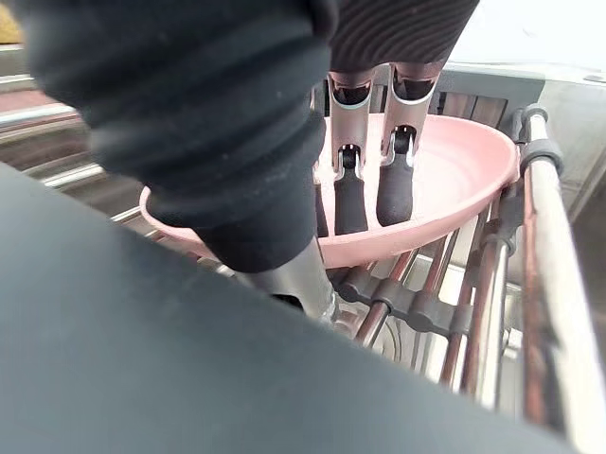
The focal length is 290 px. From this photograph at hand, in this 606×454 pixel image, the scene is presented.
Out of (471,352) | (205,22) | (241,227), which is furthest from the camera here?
(471,352)

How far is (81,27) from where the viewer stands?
38 mm

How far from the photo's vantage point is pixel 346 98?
12.6cm

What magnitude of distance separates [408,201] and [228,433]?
0.140 meters

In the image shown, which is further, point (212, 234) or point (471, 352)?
point (471, 352)

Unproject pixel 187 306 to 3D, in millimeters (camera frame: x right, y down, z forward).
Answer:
(-18, 11, 47)

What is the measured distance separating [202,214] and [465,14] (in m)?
0.086

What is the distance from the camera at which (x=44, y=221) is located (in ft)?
0.223

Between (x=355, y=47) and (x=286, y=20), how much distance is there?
0.043m

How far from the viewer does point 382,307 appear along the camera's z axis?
0.119m

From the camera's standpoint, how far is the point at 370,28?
0.072 meters

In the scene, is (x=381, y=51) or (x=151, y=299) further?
(x=381, y=51)

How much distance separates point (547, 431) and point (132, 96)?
0.272 ft

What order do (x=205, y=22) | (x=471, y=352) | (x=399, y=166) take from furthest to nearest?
(x=399, y=166) → (x=471, y=352) → (x=205, y=22)

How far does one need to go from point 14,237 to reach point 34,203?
1.3 cm

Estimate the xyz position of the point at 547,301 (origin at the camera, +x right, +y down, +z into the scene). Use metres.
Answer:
(0.059, 0.015, 0.067)

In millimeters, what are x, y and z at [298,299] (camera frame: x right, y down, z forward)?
(1, 17, 80)

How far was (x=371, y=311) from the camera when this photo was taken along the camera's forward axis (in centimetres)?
11.8

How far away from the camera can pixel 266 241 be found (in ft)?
0.214

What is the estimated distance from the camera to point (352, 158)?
0.147 m

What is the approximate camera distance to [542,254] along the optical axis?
0.259ft

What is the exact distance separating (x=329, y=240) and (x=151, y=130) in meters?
0.075
